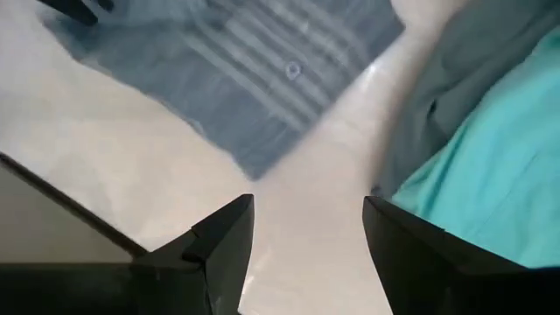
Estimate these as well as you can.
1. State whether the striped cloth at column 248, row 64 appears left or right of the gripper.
left
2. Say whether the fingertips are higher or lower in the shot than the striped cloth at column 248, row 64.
lower
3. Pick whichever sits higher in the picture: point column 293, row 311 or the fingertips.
the fingertips
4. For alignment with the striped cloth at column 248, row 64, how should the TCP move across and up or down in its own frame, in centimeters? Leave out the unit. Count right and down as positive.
(-4.0, -4.6)
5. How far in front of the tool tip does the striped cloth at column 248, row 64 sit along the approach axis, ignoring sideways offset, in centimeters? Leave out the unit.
16.9
